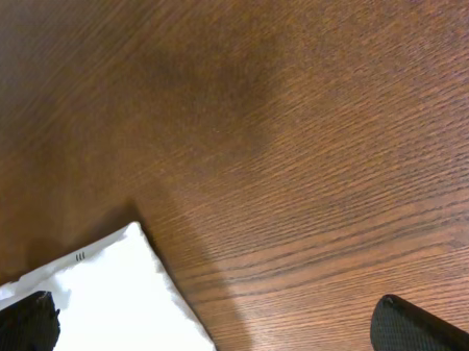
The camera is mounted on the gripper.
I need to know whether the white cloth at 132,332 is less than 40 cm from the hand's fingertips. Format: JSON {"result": true}
